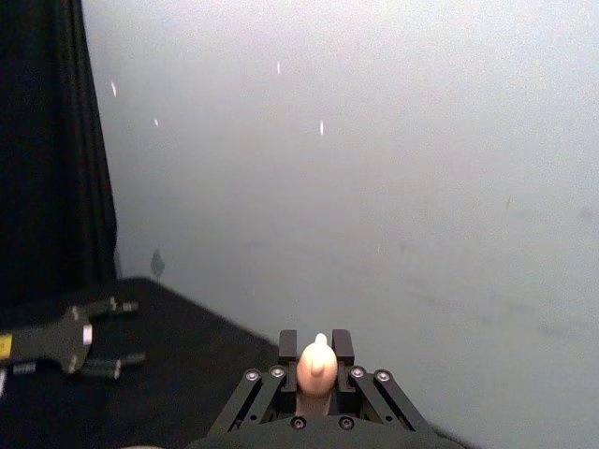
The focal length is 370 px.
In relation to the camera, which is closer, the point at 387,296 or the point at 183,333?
the point at 387,296

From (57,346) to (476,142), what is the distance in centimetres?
47.8

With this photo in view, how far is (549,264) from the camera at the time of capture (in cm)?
34.8

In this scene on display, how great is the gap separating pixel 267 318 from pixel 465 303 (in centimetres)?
34.1

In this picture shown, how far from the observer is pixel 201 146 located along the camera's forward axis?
67.4 cm

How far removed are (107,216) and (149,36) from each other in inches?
18.69

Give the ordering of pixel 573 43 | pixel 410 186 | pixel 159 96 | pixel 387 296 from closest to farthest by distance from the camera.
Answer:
pixel 573 43 → pixel 410 186 → pixel 387 296 → pixel 159 96

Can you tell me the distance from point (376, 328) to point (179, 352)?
1.061ft

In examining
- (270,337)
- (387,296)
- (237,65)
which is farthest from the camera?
(270,337)

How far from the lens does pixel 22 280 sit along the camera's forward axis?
2.934ft

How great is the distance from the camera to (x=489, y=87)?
35.4cm

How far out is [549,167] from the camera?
1.097 feet

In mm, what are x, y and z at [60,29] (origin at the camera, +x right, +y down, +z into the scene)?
(-569, -469, 875)

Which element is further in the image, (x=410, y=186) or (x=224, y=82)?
(x=224, y=82)

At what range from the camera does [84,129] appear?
0.920 m

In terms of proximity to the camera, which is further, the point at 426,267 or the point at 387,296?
the point at 387,296

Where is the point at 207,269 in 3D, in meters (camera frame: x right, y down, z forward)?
(-0.180, 0.090, 0.735)

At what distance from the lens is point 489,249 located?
0.382 m

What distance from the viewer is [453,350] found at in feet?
1.401

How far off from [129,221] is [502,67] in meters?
0.861

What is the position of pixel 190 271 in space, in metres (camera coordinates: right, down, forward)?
(-0.226, 0.099, 0.777)

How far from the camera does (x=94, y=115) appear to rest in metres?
0.930

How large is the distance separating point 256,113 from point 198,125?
156 mm
